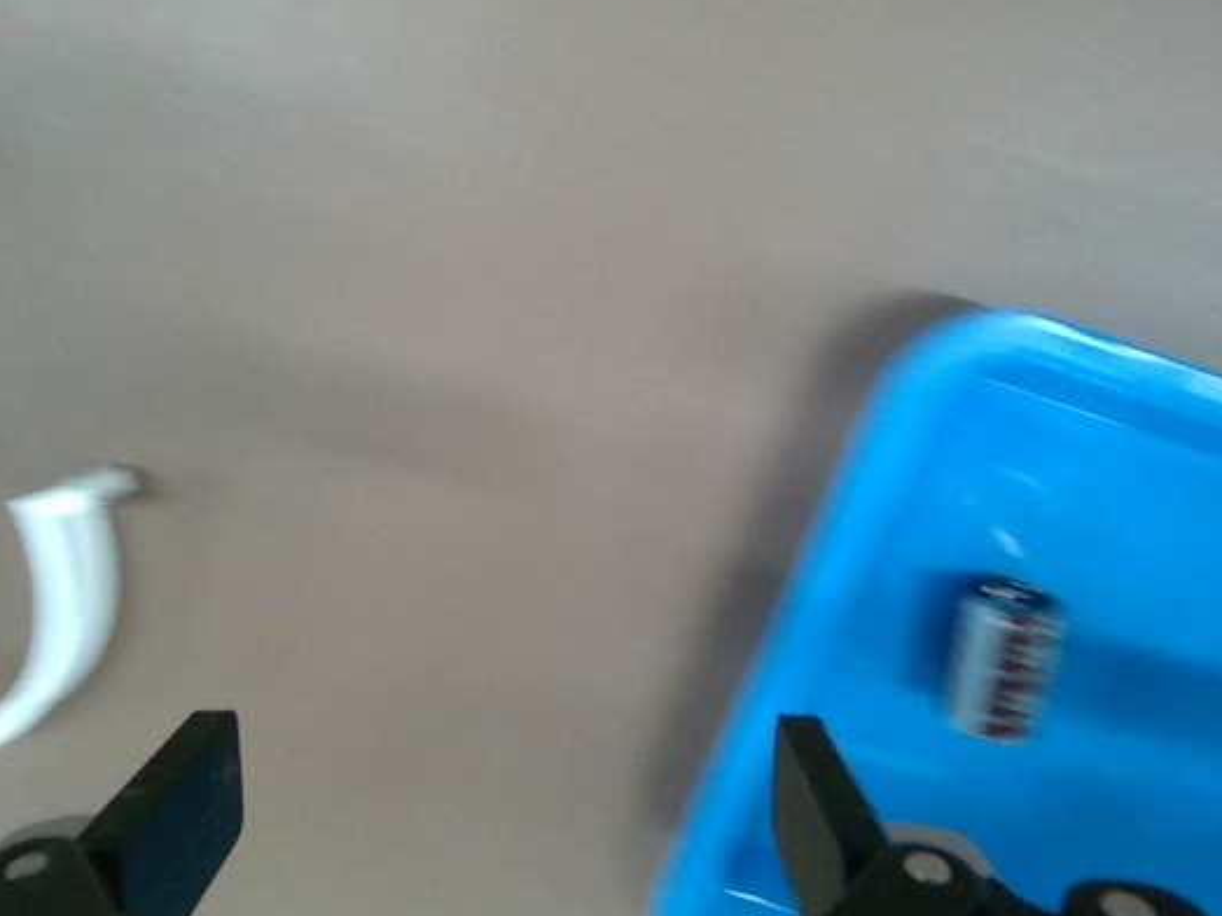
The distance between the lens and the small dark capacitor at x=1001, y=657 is 28.2 centimeters.
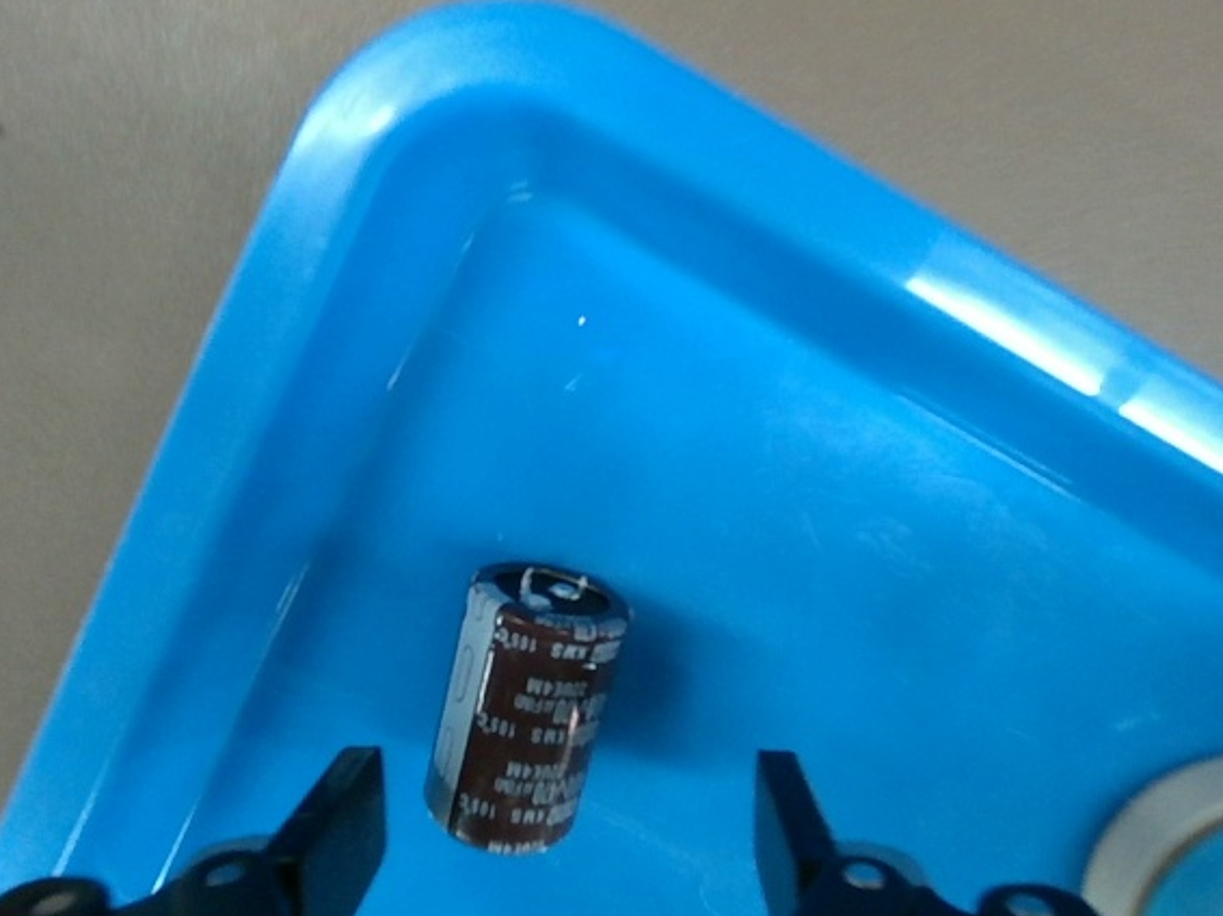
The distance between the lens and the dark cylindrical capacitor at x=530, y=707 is 14.3 centimeters.
